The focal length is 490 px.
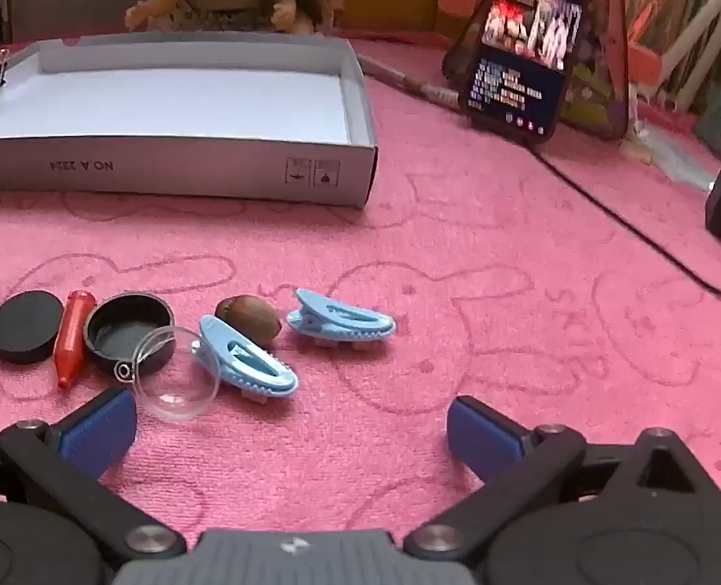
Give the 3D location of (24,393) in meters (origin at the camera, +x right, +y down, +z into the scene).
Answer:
(-0.119, 0.038, 0.144)

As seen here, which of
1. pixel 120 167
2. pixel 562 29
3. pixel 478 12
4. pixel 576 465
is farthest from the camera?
pixel 478 12

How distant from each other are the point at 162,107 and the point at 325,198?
0.559 feet

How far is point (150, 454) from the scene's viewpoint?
0.14 m

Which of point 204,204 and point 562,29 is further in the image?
point 562,29

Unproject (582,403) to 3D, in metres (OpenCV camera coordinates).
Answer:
(0.091, 0.044, 0.182)

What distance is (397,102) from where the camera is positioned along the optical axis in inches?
15.17

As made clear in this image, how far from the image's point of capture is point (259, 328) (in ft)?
0.57

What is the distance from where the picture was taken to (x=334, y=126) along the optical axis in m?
0.33

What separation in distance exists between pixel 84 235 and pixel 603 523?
0.767ft

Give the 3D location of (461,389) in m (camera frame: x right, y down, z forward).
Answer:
(0.038, 0.036, 0.179)

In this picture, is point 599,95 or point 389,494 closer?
point 389,494

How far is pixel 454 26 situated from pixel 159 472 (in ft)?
1.95

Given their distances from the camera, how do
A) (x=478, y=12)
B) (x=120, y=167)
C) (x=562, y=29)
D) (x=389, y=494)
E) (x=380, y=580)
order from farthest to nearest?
(x=478, y=12) > (x=562, y=29) > (x=120, y=167) > (x=389, y=494) > (x=380, y=580)

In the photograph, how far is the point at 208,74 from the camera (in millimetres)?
383

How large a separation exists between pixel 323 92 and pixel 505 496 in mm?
366

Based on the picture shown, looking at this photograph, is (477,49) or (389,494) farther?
(477,49)

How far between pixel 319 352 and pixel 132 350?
6.9 cm

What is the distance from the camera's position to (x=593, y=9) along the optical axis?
34.4cm

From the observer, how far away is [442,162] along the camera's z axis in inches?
12.35

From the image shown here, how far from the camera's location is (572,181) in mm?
328

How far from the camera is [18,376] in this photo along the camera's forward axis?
14.8 centimetres

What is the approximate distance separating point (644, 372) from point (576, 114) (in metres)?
0.30
